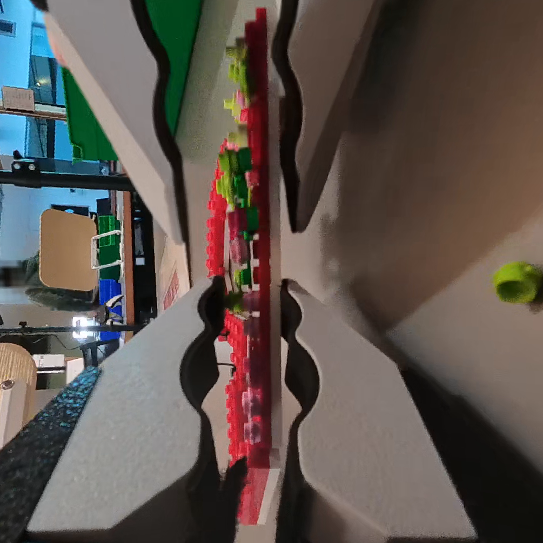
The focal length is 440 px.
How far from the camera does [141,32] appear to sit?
0.10 m

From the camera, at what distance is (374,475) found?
6.9cm

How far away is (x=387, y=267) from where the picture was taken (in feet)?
0.40

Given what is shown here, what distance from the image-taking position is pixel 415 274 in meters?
0.11

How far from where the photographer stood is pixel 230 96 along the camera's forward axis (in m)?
0.27

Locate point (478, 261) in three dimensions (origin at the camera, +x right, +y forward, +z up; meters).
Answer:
(0.042, 0.092, 0.001)

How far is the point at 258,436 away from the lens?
0.12 m

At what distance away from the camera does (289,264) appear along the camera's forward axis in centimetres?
18.0

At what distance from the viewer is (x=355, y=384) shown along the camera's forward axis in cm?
9.0

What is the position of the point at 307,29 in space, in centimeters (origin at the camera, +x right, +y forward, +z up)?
(0.8, 10.8, 5.4)

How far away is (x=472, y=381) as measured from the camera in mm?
90
